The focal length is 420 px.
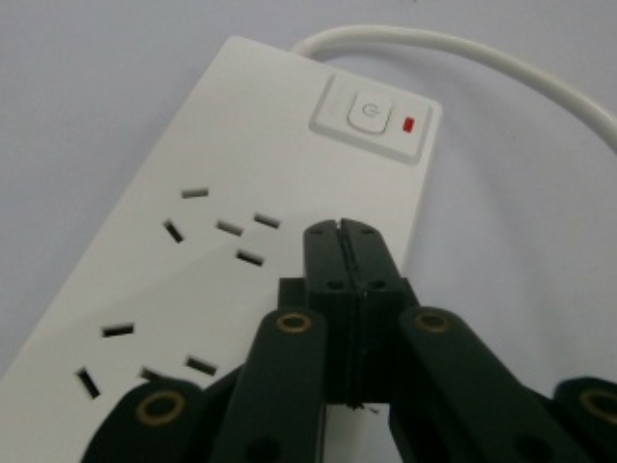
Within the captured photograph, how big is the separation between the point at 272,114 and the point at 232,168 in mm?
26

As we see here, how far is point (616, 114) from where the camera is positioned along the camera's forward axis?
19.5 centimetres

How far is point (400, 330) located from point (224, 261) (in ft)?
0.19

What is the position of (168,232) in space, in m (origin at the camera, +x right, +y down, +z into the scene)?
(-0.040, 0.000, 0.118)

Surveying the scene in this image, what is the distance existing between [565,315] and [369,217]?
8.1 cm

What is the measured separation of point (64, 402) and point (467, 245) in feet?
0.44

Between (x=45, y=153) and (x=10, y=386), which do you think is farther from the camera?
(x=45, y=153)

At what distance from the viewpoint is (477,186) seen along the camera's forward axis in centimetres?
16.8

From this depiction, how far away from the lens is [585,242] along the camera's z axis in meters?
0.16

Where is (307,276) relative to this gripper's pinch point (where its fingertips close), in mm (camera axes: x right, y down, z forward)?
(-6, 1, -31)

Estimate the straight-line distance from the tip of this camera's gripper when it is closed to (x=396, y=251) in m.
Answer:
0.02

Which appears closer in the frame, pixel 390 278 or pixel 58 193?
pixel 390 278

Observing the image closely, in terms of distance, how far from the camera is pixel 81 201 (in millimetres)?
146

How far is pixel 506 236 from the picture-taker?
0.16 m

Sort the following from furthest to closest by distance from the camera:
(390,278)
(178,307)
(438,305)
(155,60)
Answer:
1. (155,60)
2. (438,305)
3. (178,307)
4. (390,278)

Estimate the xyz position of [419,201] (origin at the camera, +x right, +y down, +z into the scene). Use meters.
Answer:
(0.035, -0.009, 0.132)

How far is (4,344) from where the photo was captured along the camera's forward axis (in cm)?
12.2

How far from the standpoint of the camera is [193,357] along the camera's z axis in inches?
4.09

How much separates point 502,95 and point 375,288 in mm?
153

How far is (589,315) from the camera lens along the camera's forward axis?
149mm

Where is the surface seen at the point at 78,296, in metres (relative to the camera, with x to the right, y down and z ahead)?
(-0.061, 0.017, 0.108)

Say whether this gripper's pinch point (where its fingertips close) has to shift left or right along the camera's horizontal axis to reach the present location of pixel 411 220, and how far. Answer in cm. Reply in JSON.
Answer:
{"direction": "right", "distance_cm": 2.5}

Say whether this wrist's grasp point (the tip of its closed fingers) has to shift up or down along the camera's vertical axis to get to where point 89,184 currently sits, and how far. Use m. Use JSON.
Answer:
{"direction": "up", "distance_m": 0.025}

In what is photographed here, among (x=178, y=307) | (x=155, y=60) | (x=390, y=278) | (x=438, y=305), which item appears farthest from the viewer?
(x=155, y=60)

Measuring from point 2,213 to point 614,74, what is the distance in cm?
27.2

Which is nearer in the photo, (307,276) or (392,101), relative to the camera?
(307,276)

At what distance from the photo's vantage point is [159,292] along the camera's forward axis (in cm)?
11.0
